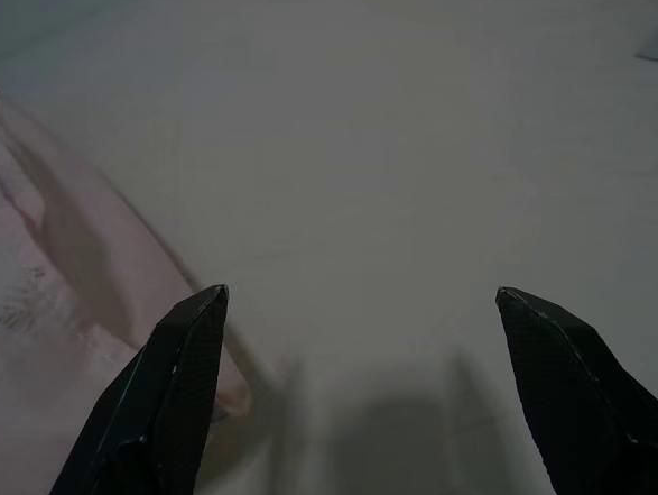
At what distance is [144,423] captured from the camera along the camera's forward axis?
6.7cm

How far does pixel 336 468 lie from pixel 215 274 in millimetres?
129

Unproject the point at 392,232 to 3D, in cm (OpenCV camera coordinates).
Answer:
(3.6, -0.8, 25.7)

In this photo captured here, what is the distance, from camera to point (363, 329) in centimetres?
22.3

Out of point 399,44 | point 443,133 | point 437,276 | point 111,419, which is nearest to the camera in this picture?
point 111,419

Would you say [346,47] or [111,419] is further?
[346,47]

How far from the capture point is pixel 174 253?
0.286m

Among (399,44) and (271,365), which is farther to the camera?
(399,44)

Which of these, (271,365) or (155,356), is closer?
(155,356)

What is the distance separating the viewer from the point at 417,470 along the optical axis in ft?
0.593

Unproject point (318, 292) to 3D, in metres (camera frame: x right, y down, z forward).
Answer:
(-0.005, 0.024, 0.242)

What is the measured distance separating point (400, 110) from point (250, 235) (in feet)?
0.467

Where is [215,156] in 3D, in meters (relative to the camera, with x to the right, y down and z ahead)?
(-0.086, -0.069, 0.343)

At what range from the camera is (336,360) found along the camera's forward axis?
216 millimetres

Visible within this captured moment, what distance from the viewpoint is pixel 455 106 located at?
0.315 meters

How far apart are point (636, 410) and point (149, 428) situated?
2.87 inches

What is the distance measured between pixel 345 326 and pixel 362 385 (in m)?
0.032

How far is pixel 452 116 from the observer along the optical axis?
1.015ft

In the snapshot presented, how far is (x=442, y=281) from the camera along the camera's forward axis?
230 millimetres

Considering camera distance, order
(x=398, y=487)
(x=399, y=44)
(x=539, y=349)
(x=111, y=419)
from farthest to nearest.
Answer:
(x=399, y=44)
(x=398, y=487)
(x=539, y=349)
(x=111, y=419)

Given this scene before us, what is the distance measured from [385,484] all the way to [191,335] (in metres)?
0.131

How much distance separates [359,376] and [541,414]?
12.5 cm

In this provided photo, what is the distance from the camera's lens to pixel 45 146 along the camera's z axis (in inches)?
15.29
